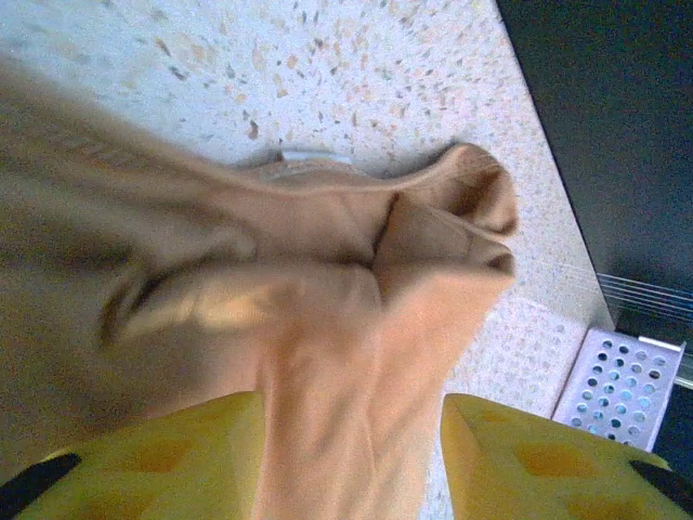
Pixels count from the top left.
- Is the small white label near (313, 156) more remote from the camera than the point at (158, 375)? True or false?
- True
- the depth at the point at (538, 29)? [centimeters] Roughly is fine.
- 17 cm
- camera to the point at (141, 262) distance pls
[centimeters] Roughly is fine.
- 9 cm
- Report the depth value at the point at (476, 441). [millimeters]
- 68 mm
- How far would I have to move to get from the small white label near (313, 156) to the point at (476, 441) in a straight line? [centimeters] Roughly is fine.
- 8 cm
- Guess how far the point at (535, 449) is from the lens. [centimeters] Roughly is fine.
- 7 cm
